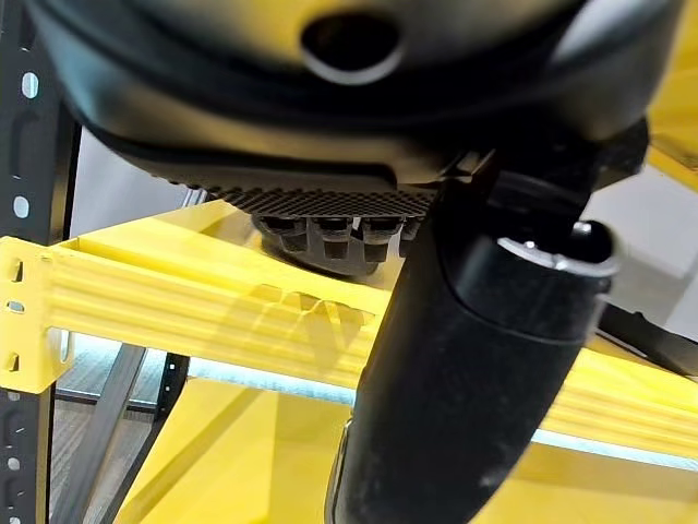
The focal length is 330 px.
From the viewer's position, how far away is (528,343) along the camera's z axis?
0.07 metres

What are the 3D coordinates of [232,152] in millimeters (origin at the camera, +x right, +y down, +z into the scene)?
(-24, -23, 61)

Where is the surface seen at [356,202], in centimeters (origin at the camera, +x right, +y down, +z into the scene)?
(-0.2, -1.8, 8.0)

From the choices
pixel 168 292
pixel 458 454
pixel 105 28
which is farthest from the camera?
pixel 168 292

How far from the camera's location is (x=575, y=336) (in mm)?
65

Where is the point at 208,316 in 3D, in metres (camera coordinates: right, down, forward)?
(-0.068, 0.018, 0.144)

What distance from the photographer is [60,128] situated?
19.8cm

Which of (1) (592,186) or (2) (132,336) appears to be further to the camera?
(2) (132,336)

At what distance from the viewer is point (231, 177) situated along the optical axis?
0.07 metres

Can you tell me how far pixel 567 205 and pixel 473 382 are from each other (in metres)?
0.04

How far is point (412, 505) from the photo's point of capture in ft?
0.29

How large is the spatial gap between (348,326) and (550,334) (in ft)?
0.31

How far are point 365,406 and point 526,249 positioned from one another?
5.8cm

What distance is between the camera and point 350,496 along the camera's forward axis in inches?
3.76

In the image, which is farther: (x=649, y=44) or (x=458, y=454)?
(x=458, y=454)

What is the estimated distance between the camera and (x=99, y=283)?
0.471ft

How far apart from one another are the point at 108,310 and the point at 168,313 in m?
0.03

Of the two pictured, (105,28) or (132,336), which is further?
(132,336)

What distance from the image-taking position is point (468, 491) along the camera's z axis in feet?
0.27

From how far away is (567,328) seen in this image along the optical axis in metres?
0.06

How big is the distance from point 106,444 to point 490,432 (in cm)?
54.8

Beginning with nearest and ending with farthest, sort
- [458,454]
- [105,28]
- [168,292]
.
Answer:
[105,28]
[458,454]
[168,292]

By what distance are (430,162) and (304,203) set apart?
3.4 cm
